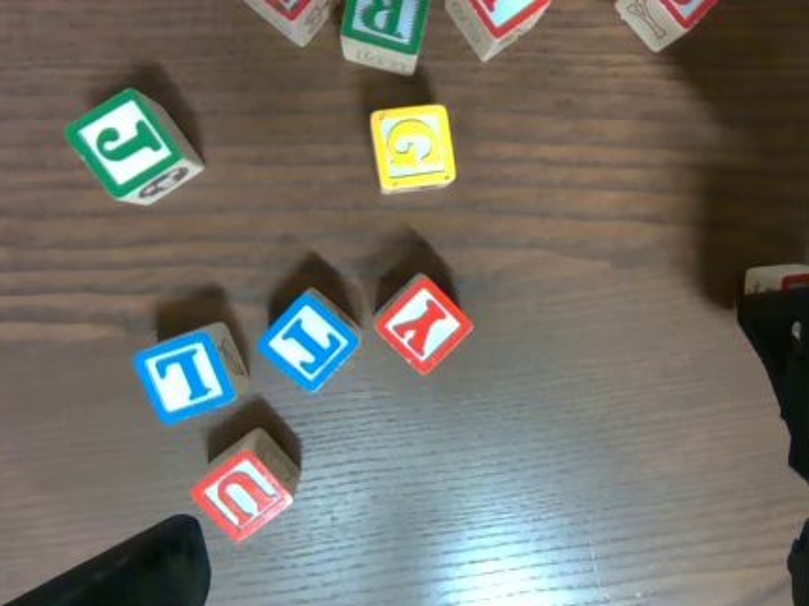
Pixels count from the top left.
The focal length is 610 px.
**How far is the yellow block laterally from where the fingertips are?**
Left by 32 millimeters

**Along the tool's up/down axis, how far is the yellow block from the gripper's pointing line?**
Up by 37 millimeters

